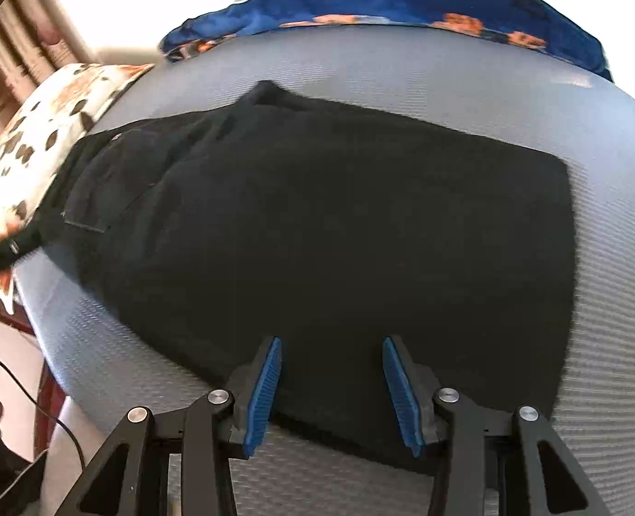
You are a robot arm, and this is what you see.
The black denim pants at x=331, y=215 appears at a camera distance of 15.6 centimeters.
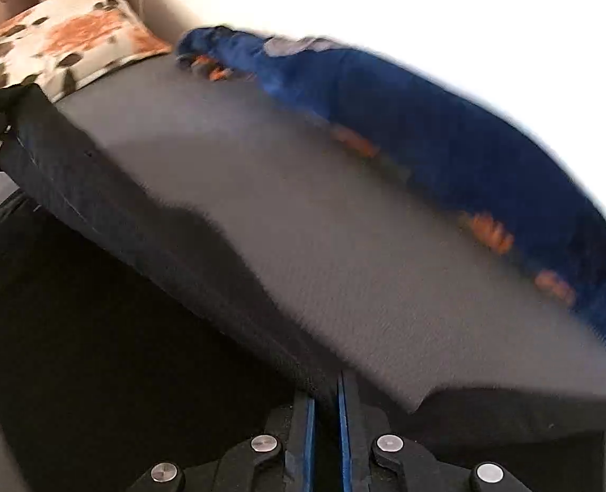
The point at x=404, y=203 appears at a camera distance of 34.9 centimeters.
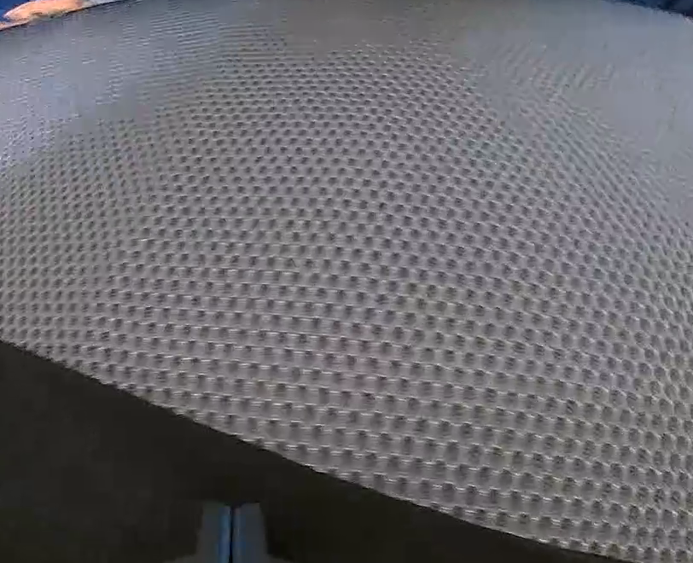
The mat at x=416, y=247 appears at a camera distance of 16.3 centimeters.
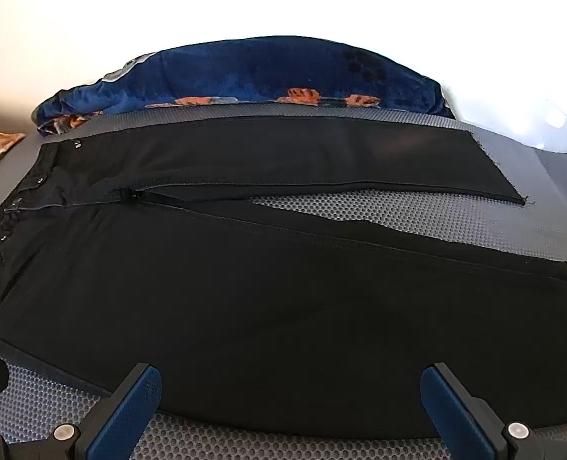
The point at x=469, y=89 appears at a camera distance of 48.8 centimeters.
